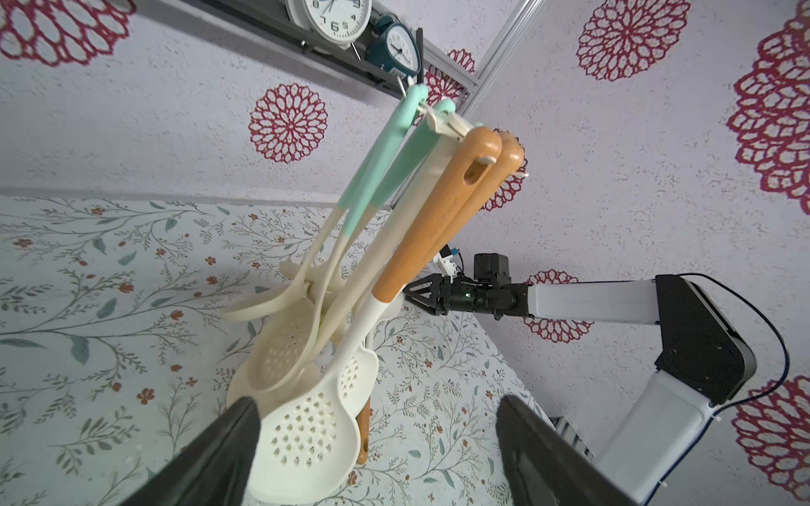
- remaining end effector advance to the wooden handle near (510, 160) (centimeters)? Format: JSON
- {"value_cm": 10.6}
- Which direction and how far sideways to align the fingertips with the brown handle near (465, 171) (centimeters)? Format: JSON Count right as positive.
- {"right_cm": 4.4}
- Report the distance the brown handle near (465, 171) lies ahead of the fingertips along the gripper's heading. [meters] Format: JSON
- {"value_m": 0.094}
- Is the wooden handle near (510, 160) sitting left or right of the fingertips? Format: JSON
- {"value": "right"}
